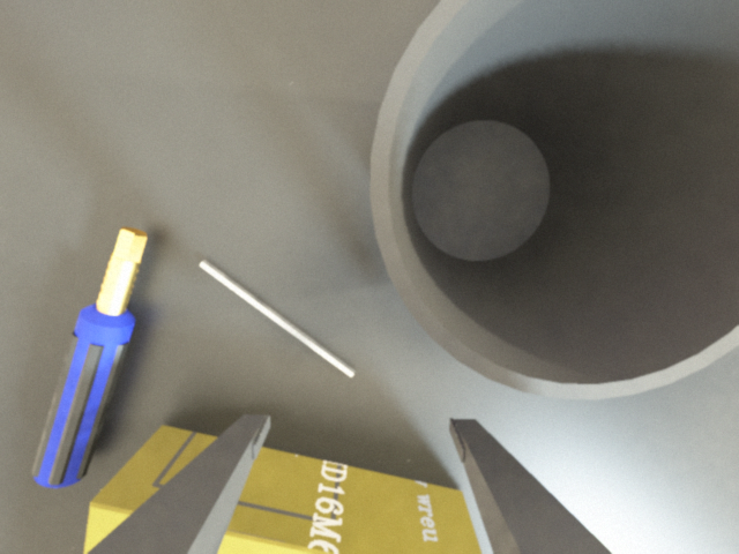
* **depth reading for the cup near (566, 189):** 5 inches.
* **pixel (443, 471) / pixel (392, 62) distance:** 6 inches.
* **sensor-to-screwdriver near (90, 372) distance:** 5 inches.
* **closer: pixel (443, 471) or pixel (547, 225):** Pixel (547, 225).
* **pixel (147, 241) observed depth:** 6 inches.
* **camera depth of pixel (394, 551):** 5 inches.
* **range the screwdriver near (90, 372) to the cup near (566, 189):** 7 inches.
